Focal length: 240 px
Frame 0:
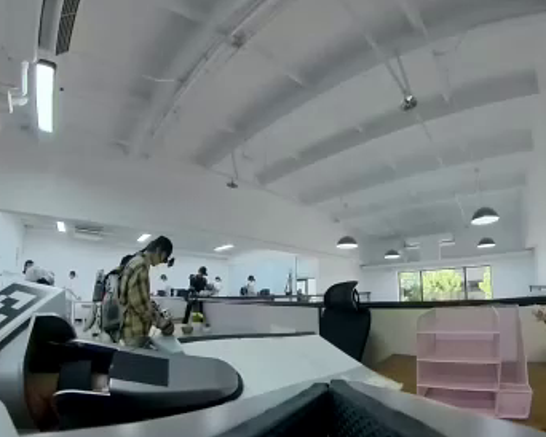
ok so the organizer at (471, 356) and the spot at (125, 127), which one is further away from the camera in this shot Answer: the spot at (125, 127)
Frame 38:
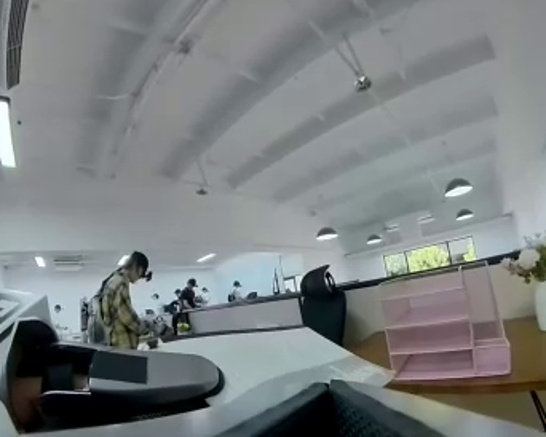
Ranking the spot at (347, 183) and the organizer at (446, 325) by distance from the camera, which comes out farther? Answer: the spot at (347, 183)
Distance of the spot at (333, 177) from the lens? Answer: about 16.9 ft
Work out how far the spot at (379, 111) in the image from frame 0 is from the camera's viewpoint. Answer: about 11.0 ft
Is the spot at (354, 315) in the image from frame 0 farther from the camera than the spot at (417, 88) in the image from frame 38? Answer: no
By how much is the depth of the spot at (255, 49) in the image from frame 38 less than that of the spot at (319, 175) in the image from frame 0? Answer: 8.0 ft
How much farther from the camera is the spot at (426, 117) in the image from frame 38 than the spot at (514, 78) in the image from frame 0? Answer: 5.0 ft
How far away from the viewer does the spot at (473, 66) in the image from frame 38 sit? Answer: about 8.2 ft
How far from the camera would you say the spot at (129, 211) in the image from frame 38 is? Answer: about 15.2 ft
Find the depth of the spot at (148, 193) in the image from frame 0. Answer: about 15.2 ft
